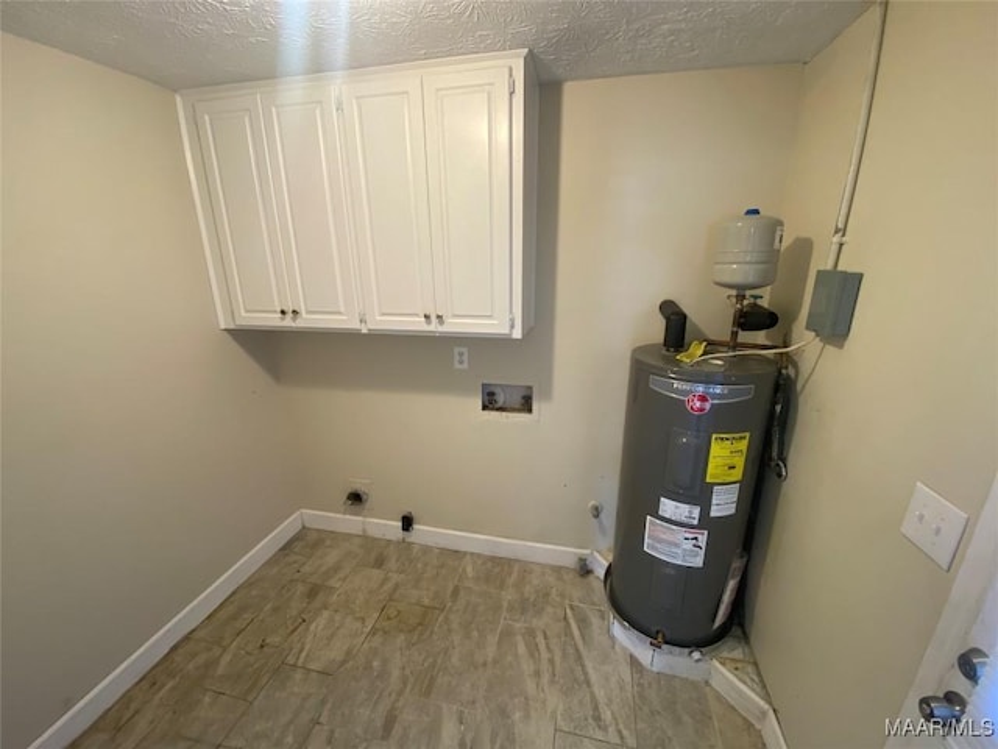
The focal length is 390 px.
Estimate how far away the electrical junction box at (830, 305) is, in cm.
108.8
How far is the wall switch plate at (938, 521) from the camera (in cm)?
77.6
